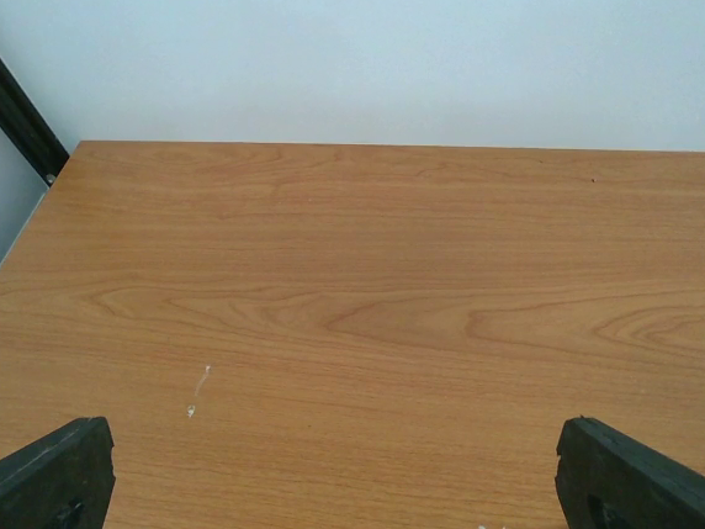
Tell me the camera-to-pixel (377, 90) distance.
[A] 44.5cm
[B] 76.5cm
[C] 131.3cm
A

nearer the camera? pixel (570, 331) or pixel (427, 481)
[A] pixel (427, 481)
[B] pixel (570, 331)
A

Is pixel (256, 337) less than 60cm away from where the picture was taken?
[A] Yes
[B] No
A

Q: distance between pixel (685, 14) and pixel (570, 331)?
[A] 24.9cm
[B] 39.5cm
A

